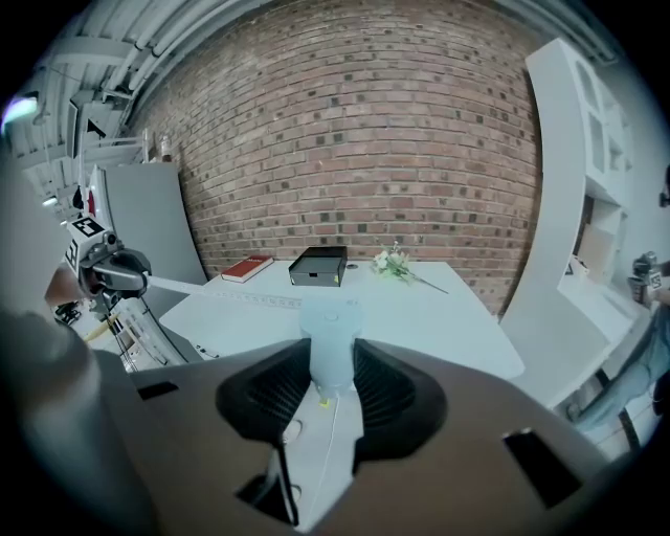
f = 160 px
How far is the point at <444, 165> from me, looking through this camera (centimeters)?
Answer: 53.4 cm
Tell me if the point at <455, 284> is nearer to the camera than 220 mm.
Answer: no
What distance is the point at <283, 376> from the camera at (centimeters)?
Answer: 7.6 cm
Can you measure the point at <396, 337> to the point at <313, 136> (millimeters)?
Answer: 826 mm
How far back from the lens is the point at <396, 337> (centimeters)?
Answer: 36.2 cm
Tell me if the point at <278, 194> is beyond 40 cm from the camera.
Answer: yes
